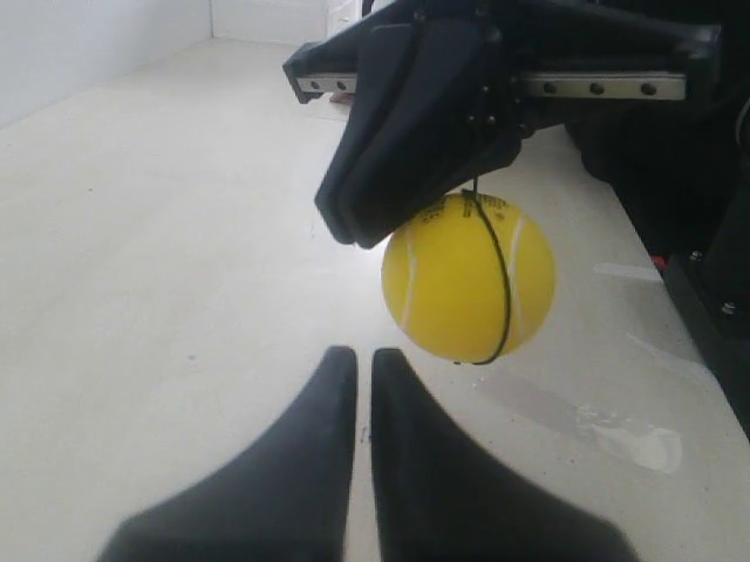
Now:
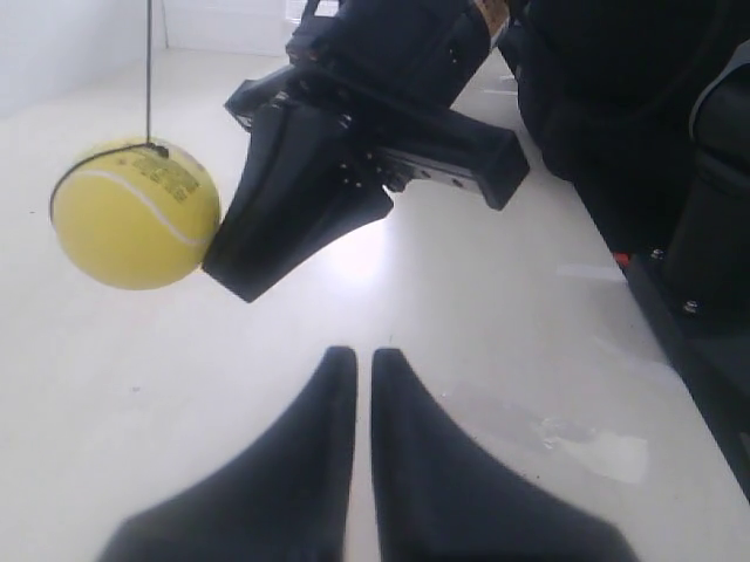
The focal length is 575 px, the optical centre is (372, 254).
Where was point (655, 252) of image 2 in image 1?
[694, 254]
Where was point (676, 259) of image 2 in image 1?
[716, 261]
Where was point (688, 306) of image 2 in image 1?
[726, 307]
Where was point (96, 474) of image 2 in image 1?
[157, 431]
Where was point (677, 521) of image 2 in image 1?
[708, 510]
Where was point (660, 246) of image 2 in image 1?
[699, 248]
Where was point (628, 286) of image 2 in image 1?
[665, 287]
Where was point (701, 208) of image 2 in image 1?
[744, 212]
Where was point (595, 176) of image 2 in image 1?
[634, 178]
